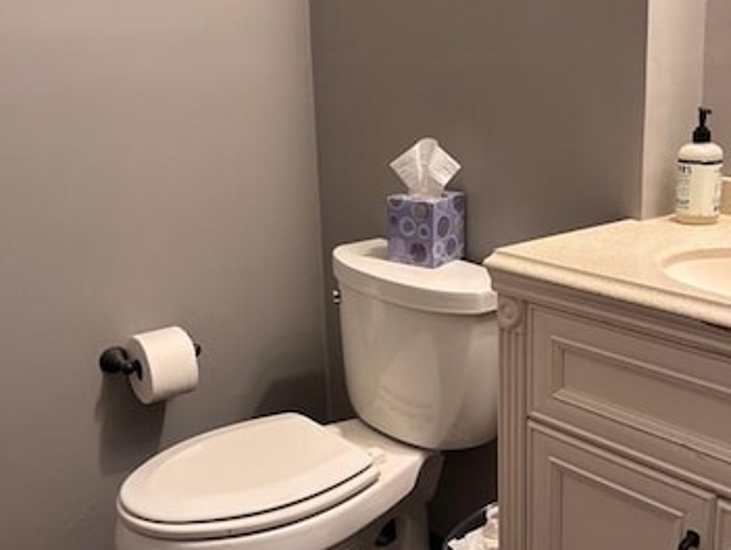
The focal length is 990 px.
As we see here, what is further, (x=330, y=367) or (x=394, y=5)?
(x=330, y=367)

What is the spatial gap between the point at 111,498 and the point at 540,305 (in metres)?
1.15

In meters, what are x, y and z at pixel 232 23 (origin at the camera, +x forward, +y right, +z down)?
(2.09, -0.28, -0.53)

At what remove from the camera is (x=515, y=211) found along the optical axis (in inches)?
72.6

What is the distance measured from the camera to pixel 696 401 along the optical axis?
3.91ft

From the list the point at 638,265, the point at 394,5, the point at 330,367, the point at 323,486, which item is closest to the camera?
the point at 638,265

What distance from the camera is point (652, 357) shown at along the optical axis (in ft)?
4.03

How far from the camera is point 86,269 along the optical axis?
1966mm

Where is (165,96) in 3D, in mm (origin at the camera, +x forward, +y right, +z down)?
(2011, -404, -360)

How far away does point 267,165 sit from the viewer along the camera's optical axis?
86.8 inches

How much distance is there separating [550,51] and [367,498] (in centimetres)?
84

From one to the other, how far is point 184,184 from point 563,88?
0.81m

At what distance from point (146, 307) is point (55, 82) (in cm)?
49

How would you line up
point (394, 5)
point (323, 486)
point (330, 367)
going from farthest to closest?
1. point (330, 367)
2. point (394, 5)
3. point (323, 486)

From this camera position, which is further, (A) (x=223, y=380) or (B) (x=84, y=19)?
(A) (x=223, y=380)

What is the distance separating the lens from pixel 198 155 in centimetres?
209

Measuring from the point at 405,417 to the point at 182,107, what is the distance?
0.78m

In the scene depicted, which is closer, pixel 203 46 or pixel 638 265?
pixel 638 265

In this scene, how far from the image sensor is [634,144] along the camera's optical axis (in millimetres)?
1620

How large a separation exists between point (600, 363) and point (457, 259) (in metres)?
0.65

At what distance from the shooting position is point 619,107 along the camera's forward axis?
64.3 inches

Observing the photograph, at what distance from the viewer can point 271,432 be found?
1889mm

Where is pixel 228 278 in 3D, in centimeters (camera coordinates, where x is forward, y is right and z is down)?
(218, -30, 1)
